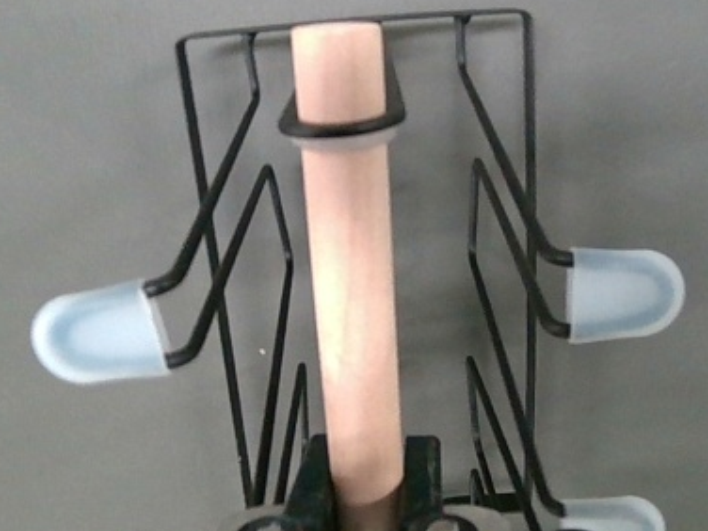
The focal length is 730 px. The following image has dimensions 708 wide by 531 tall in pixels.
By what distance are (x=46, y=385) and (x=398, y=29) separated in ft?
0.75

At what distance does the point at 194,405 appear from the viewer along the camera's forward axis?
0.35 metres

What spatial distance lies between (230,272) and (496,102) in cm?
13.3

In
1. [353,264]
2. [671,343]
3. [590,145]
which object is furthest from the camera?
[671,343]

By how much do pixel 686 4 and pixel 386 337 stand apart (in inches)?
9.35

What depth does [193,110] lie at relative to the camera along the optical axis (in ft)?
1.01

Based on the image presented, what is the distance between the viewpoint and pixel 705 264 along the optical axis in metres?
0.32

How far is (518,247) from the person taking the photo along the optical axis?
31.3cm

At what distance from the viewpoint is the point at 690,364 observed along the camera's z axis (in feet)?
1.11

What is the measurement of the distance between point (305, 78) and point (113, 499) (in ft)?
1.04

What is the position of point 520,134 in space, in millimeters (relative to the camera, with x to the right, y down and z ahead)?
(71, -56, 305)

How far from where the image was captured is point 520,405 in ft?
1.13

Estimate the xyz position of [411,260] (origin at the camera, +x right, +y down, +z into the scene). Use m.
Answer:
(0.026, -0.002, 0.326)

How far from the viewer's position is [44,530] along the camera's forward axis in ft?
1.24

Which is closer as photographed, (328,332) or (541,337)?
(328,332)

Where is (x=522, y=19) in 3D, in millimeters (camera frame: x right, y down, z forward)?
(69, -101, 291)

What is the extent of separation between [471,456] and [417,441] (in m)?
0.21

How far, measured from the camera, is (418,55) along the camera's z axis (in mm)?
297

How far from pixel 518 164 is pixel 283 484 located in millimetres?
185

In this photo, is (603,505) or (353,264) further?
(603,505)

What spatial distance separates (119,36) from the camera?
0.30 m

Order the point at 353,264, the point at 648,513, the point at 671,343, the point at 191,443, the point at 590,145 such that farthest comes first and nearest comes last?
the point at 191,443 → the point at 671,343 → the point at 590,145 → the point at 648,513 → the point at 353,264

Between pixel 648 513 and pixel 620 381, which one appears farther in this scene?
pixel 620 381
